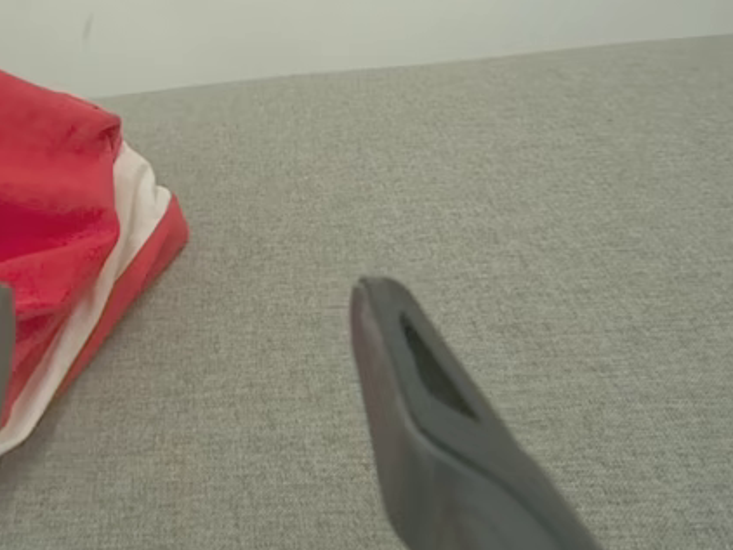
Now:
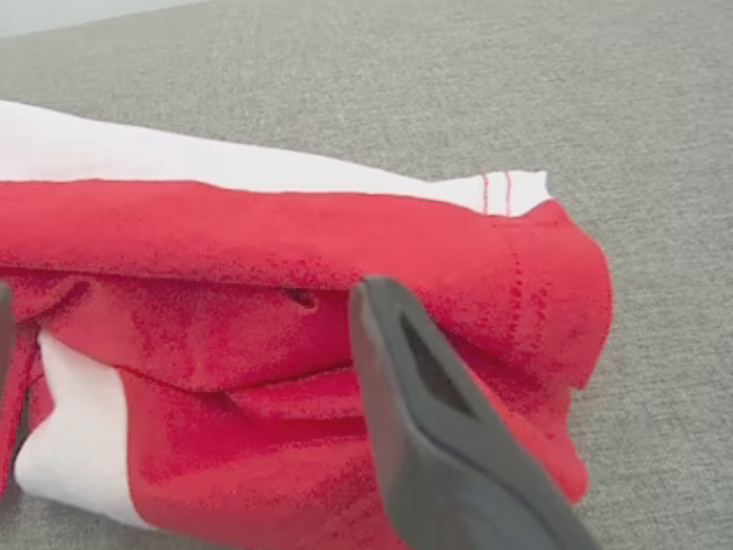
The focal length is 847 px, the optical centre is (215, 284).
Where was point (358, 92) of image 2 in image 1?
[412, 183]
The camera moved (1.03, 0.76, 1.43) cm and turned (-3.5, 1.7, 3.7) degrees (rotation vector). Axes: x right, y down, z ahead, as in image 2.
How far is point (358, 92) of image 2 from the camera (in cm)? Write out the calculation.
Same point in image 1: (412, 183)
Lens distortion: small
Without the rotation = (412, 183) rotated by (3.5, -1.7, -3.7) degrees = (379, 119)
Disparity in y = 119 - 92 = 27 px
Pixels from centre = 119 - 284 = -165 px
Depth = (focal length * move down - pixels from centre * move ahead) / disparity = (847 * 0.76 - (-165) * 1.43) / 27 = (643.72 - (-235.95)) / 27 = 879.67 / 27 = 32.6 cm
